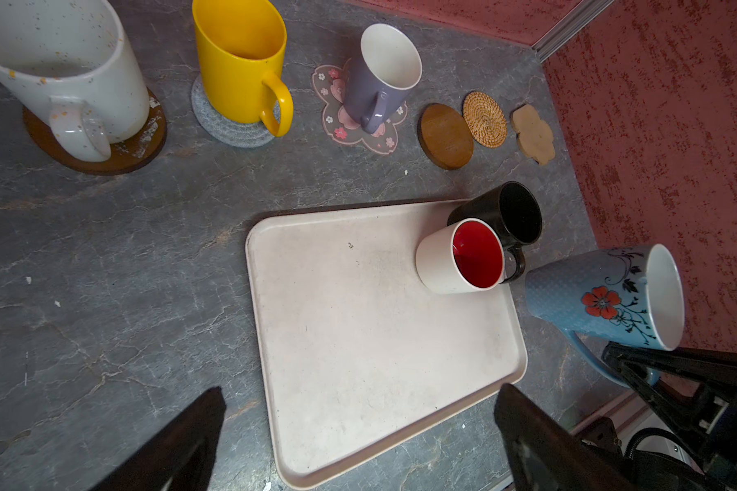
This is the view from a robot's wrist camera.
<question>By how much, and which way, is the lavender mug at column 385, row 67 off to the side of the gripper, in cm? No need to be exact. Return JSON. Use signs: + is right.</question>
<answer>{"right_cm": 4}</answer>
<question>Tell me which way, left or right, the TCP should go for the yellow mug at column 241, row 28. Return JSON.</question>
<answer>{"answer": "left"}</answer>
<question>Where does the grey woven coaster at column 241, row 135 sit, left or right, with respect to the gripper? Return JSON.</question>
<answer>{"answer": "left"}</answer>
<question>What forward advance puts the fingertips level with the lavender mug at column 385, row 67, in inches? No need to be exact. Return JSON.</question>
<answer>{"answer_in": 16}</answer>
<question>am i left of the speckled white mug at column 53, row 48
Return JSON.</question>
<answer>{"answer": false}</answer>
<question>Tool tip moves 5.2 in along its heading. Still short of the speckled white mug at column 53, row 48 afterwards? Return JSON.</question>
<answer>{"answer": true}</answer>
